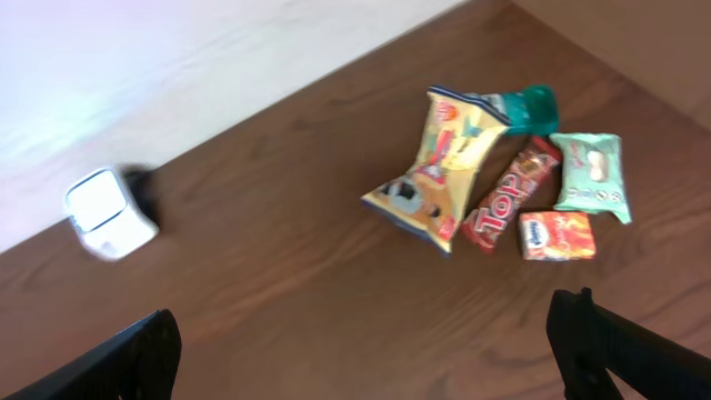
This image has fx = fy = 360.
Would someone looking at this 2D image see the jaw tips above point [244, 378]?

Yes.

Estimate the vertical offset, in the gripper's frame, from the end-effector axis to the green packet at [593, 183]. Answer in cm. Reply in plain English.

The up/down offset of the green packet at [593, 183] from the tool axis, in the end effector's frame, is 9.2 cm down.

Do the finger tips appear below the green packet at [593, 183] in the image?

Yes.

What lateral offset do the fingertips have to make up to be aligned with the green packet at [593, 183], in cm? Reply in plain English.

Centering the tool tip on the green packet at [593, 183] calls for a sideways translation of 28.9 cm to the right.

